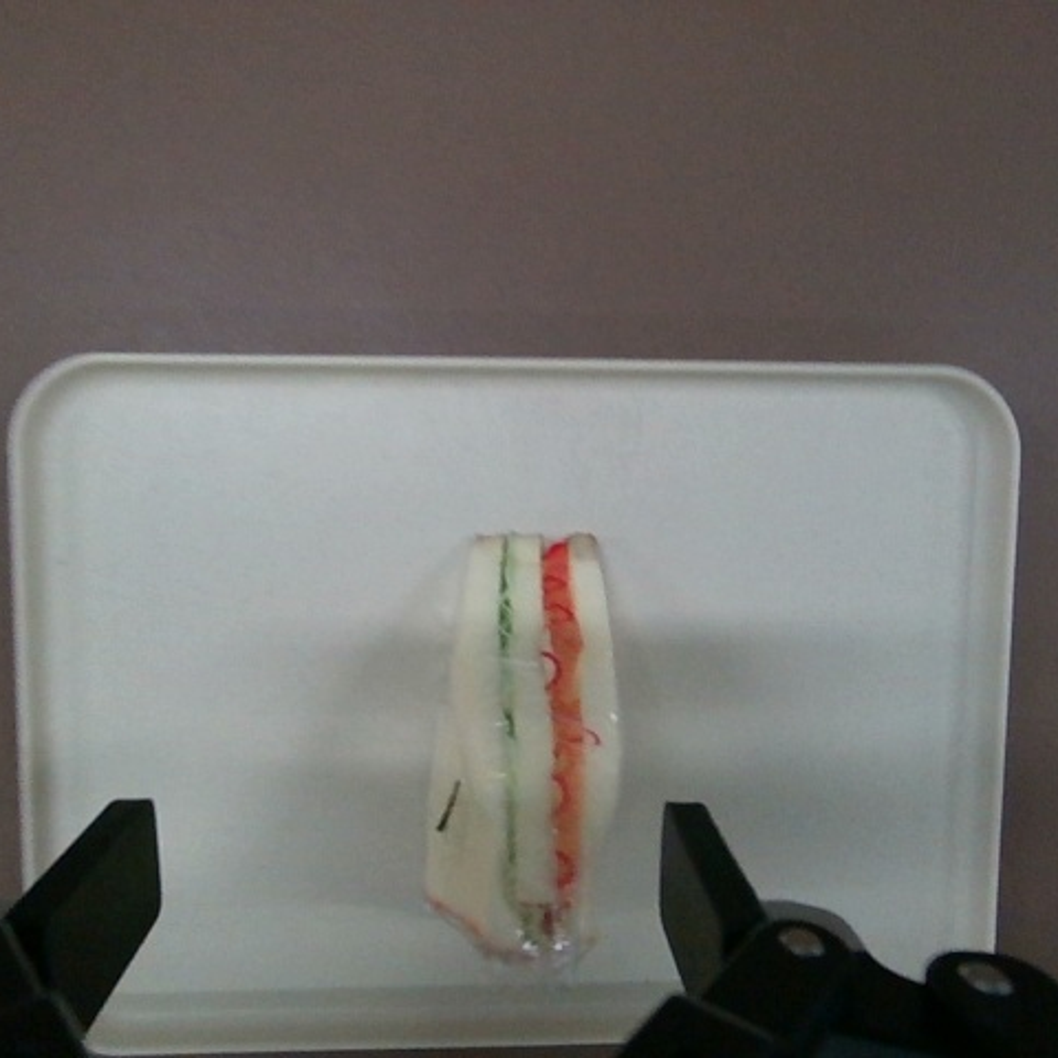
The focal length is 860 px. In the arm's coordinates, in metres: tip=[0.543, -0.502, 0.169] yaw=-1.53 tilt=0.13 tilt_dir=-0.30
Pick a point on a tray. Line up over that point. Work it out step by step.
Tray: at (245, 527)
Where the gripper would land: (426, 659)
Gap right in the image ≈ -0.068 m
Gap up in the image ≈ 0.052 m
Image right, in the arm's axes = (cos(yaw), sin(yaw)) = (cos(-1.53), sin(-1.53)) = (0.041, -0.999)
Image up, in the arm's axes = (-sin(yaw), cos(yaw)) = (0.999, 0.041)
Move = gap right × image right + gap up × image up = -0.068 × (0.041, -0.999) + 0.052 × (0.999, 0.041) = (0.049, 0.070) m
New position = tip + move = (0.543, -0.502) + (0.049, 0.070) = (0.592, -0.432) m
Distance to move = √(0.049² + 0.070²) = 0.085 m
Lined up to begin with (within 0.02 m)? 0.085 ≥ 0.02, so no
